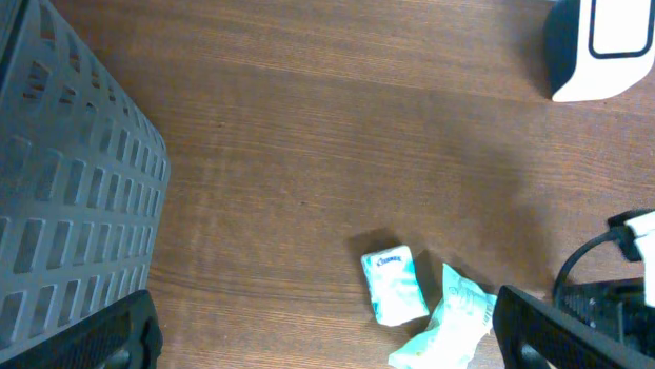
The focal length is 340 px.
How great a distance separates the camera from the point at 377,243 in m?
0.393

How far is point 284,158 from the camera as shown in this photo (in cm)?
40.8

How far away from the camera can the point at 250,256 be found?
0.385 m

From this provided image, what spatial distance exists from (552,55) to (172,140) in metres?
0.482

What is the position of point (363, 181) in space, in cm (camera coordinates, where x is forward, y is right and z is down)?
(40.6, 4.3, -0.3)

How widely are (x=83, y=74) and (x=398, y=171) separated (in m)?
0.313

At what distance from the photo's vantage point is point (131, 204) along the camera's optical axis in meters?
0.300

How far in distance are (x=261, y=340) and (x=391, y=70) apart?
354 mm

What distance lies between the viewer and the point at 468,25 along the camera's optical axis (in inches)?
17.62

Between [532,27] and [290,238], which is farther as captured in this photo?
[532,27]

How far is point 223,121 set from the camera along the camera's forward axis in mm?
414

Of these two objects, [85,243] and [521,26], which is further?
[521,26]

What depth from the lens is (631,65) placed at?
0.373 metres

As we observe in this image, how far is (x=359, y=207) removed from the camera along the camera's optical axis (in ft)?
1.313

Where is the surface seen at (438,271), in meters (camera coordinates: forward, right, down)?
(0.390, 0.127, 0.099)

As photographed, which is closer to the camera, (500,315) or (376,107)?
(500,315)

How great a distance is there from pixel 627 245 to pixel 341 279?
0.872 ft

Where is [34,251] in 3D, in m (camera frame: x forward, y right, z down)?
(0.183, -0.159, 0.036)

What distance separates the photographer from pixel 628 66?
0.373 m

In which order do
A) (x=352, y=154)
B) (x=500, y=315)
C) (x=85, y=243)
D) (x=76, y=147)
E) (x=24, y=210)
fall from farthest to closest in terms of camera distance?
(x=352, y=154)
(x=85, y=243)
(x=76, y=147)
(x=24, y=210)
(x=500, y=315)

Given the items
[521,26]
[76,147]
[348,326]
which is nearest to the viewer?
[76,147]

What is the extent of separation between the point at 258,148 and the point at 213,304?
18.4cm

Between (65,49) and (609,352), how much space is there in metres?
0.261
